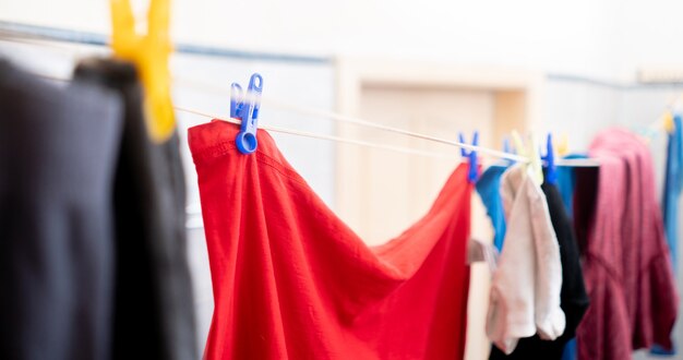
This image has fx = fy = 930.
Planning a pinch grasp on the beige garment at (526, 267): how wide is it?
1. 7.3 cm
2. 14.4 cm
1.
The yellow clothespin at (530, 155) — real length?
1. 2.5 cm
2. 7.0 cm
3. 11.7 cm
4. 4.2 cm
2.
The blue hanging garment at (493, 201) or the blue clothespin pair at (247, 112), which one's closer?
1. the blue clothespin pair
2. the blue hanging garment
1.
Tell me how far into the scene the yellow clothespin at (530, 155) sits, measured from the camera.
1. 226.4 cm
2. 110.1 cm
2.
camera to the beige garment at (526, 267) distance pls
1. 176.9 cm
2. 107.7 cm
2.
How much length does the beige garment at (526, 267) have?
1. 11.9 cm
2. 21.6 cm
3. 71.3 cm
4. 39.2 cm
2.
